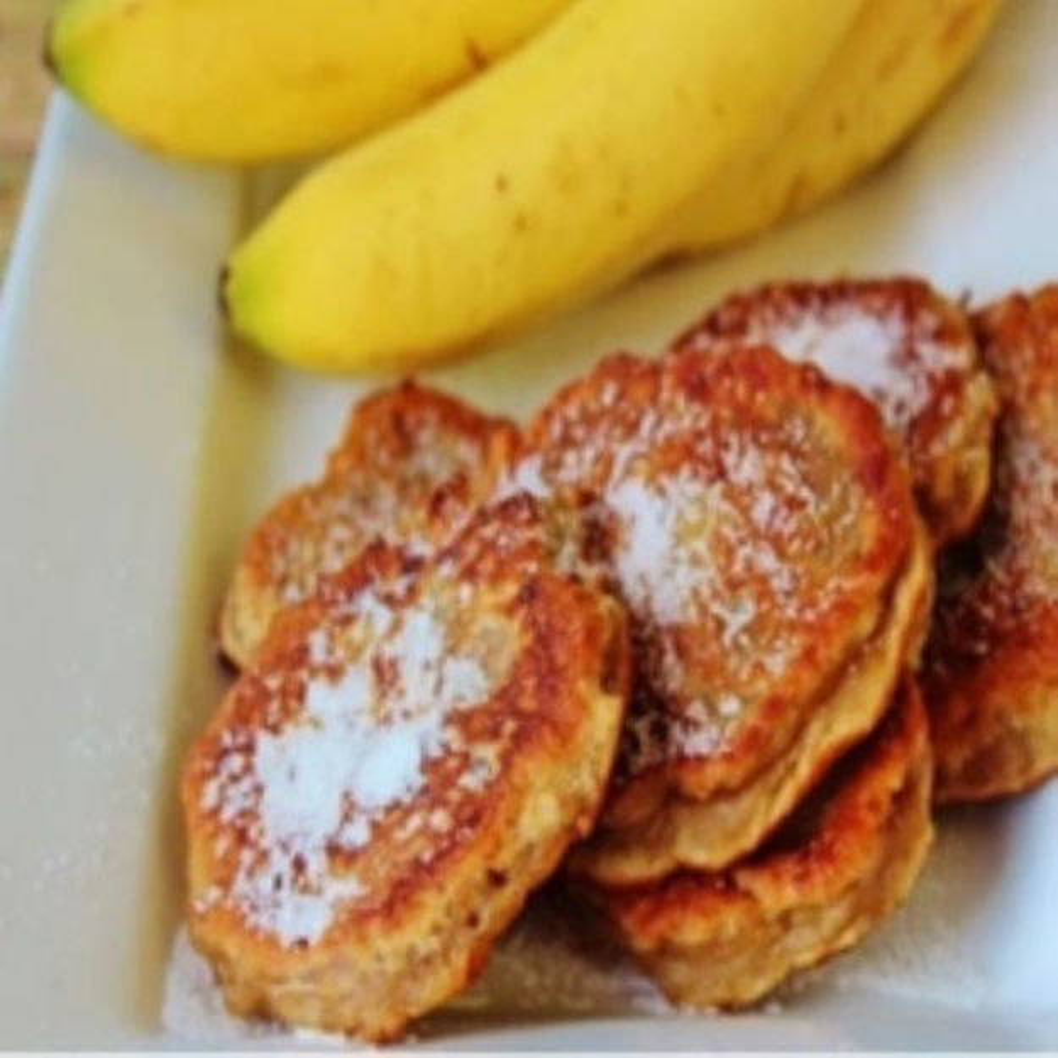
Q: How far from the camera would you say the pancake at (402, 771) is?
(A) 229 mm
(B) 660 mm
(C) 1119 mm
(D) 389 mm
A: (D) 389 mm
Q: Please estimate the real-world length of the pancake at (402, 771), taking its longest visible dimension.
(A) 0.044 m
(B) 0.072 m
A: (B) 0.072 m
